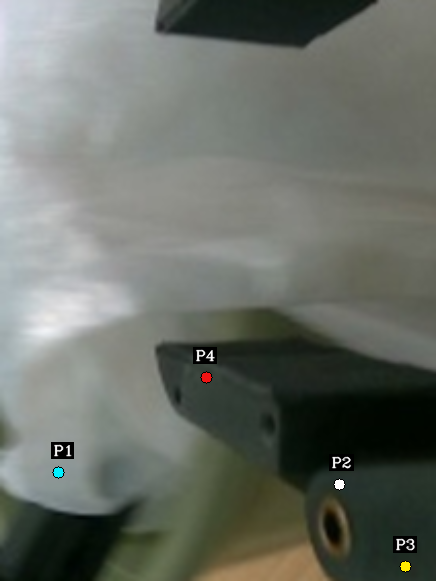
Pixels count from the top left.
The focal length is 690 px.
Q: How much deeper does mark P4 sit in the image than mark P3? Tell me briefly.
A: Mark P4 is farther by 2.8 centimeters.
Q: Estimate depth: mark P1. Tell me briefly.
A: About 17.1 centimeters from the camera.
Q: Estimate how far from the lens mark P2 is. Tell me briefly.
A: 6.9 centimeters, roughly.
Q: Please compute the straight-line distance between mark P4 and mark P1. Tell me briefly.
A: Best guess: 9.6 centimeters.
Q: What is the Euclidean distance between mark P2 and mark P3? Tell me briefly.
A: About 1.0 centimeters.
